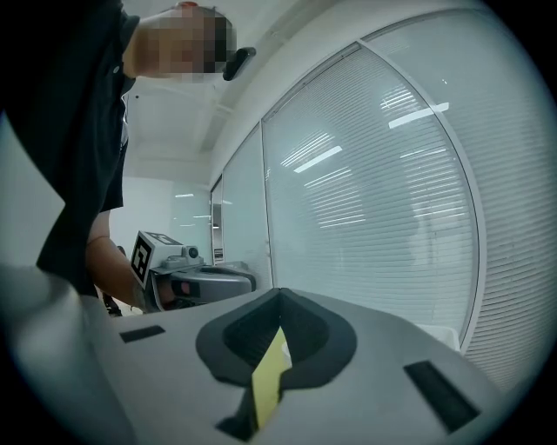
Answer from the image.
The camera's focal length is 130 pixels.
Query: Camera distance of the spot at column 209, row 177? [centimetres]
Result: It's roughly 250.2 cm from the lens.
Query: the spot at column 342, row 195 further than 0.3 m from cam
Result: yes
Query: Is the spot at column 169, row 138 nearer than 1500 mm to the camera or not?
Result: no
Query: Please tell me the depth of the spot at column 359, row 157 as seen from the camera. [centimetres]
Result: Maybe 50.4 cm.
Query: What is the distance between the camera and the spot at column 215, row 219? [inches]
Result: 92.0 in, roughly.
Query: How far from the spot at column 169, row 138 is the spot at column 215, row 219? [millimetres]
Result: I'd say 2072 mm.
